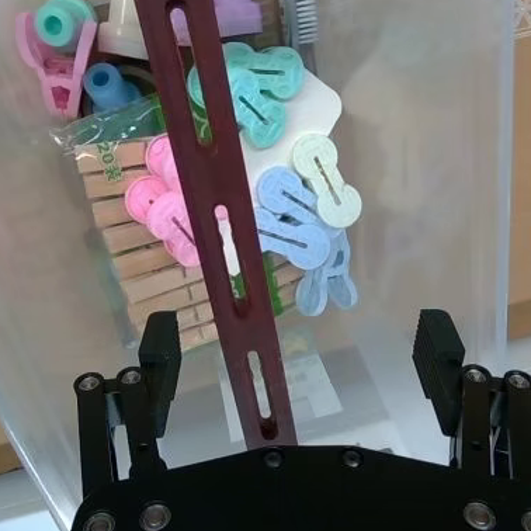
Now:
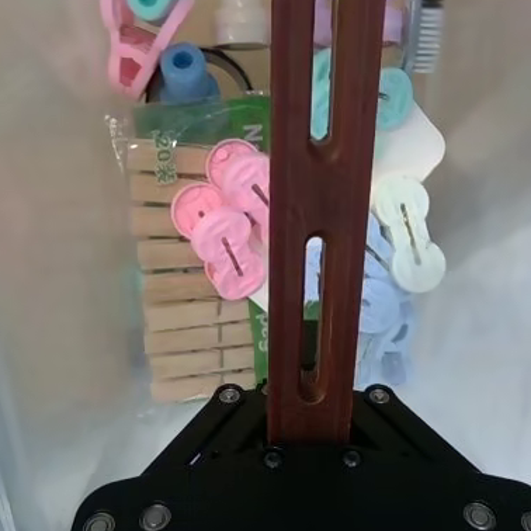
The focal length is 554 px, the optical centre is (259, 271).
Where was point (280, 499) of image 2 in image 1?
on the gripper
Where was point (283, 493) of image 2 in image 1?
on the gripper
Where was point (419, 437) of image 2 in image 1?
on the gripper
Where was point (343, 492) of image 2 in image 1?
on the gripper
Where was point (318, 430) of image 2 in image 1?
moved
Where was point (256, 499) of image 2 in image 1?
on the gripper
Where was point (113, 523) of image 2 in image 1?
on the gripper
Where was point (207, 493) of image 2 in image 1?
on the gripper
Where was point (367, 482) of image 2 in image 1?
on the gripper
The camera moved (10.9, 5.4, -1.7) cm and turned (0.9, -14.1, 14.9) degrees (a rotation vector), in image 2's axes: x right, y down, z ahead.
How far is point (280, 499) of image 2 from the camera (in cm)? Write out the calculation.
Same point in image 1: it moves with the camera, so can't triangulate
Estimated depth ≈ 11.3 cm
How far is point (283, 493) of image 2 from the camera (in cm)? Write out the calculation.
Same point in image 1: it moves with the camera, so can't triangulate
Estimated depth ≈ 11.4 cm
